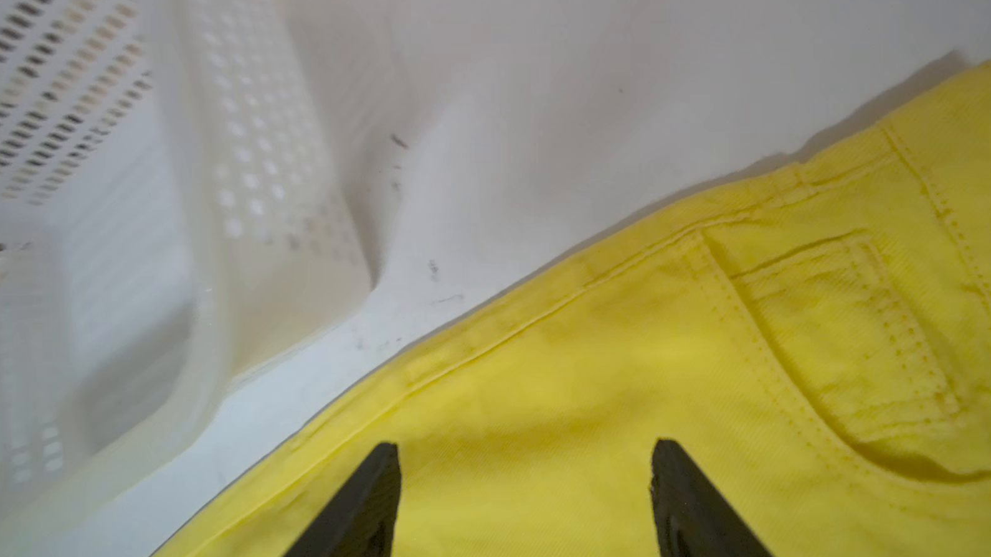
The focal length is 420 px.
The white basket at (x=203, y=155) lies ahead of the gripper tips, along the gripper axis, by 56 mm.
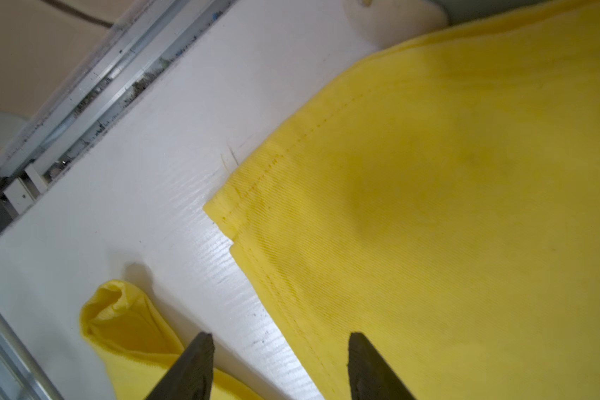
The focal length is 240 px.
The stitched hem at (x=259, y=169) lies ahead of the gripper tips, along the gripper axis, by 62 mm.
